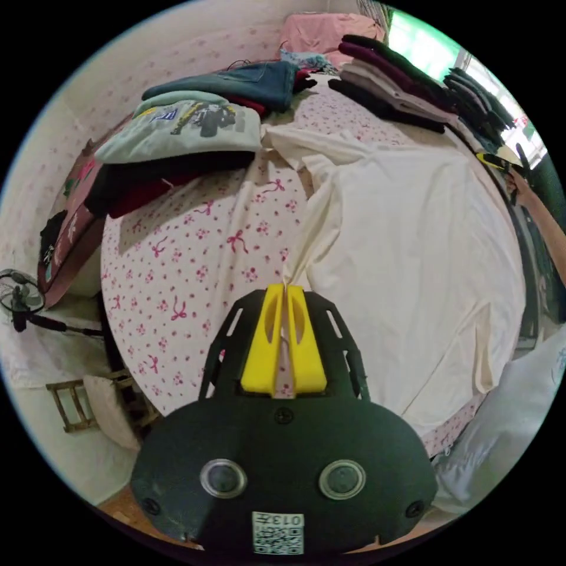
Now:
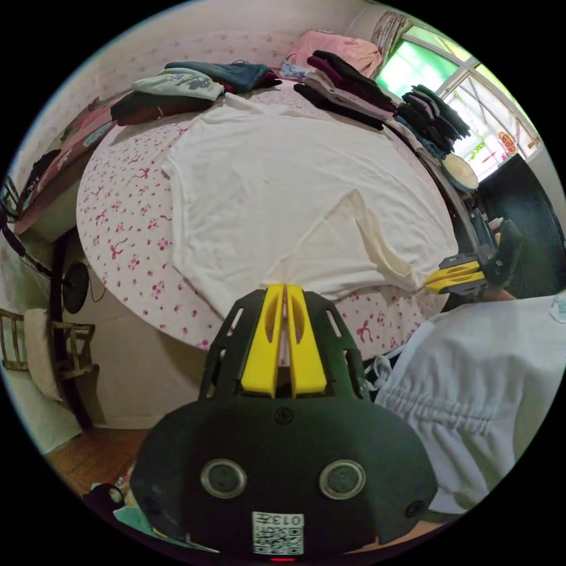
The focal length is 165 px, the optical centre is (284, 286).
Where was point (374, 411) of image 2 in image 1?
on the gripper
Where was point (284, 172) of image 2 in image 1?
[416, 326]
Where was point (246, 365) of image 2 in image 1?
on the gripper
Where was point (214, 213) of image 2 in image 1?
hidden
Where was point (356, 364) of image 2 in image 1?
on the gripper
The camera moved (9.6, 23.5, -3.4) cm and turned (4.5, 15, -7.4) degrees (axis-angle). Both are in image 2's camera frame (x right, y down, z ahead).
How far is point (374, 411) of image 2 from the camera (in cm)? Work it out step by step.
Same point in image 1: it moves with the camera, so can't triangulate
Estimated depth ≈ 4.4 cm
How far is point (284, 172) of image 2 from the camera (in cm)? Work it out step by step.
Same point in image 1: (416, 326)
Lens distortion: too large to triangulate
Estimated depth ≈ 20.5 cm
